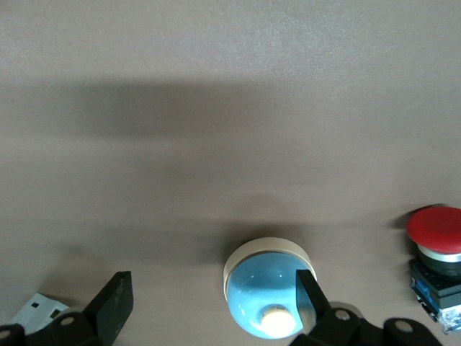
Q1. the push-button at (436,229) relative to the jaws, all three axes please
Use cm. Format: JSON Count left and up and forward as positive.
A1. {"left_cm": -12.6, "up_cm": 2.9, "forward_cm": -0.5}

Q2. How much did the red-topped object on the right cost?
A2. Can't tell from the photo.

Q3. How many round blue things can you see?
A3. One.

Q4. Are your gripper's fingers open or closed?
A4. Open.

